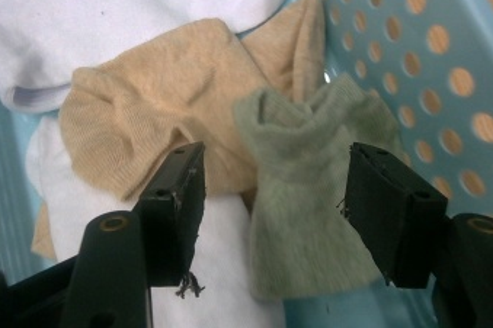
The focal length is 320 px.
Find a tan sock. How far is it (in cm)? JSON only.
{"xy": [156, 103], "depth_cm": 14.8}
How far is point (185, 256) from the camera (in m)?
0.077
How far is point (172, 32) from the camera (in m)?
0.148
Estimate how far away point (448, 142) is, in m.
0.107
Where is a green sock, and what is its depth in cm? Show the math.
Pixel: (309, 198)
Edge pixels: (315, 94), (333, 292)
Size in the image = √((333 - 315)² + (292 - 94)²) = 199 px
Actual size ≈ 7.6 cm
Distance = focal length · actual size / size in the image = 320 · 7.6 / 199 = 12.2 cm
